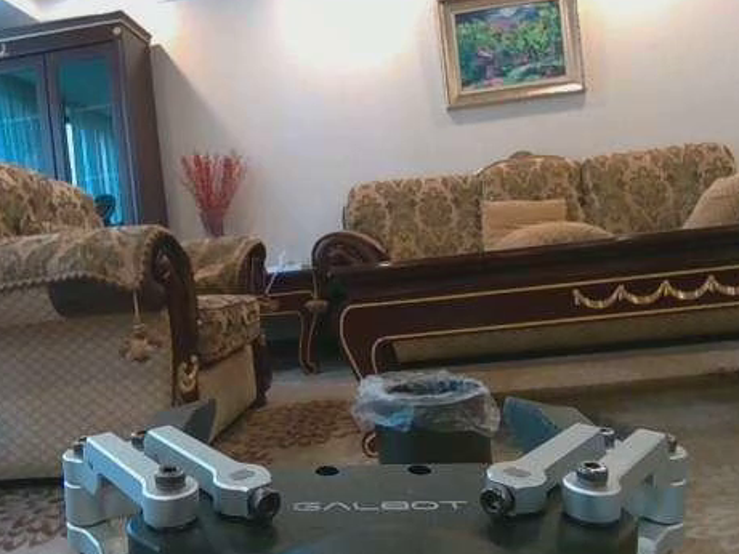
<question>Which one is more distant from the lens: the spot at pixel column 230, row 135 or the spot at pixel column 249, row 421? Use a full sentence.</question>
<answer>Of the spot at pixel column 230, row 135 and the spot at pixel column 249, row 421, the one with the larger depth is the spot at pixel column 230, row 135.</answer>
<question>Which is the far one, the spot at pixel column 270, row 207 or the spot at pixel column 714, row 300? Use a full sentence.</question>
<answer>Checking the spot at pixel column 270, row 207 against the spot at pixel column 714, row 300, the farther from the camera turns out to be the spot at pixel column 270, row 207.</answer>
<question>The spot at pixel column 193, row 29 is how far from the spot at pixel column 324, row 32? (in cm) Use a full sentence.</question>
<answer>A string stretched from the spot at pixel column 324, row 32 to the spot at pixel column 193, row 29 would measure 84 cm.</answer>
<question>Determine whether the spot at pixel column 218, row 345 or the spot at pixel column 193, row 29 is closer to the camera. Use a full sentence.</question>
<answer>Comparing how far the spot at pixel column 218, row 345 and the spot at pixel column 193, row 29 are from the camera, the nearer is the spot at pixel column 218, row 345.</answer>
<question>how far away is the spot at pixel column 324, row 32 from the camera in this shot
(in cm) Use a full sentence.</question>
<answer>The estimated depth of the spot at pixel column 324, row 32 from the camera is 384 cm.</answer>
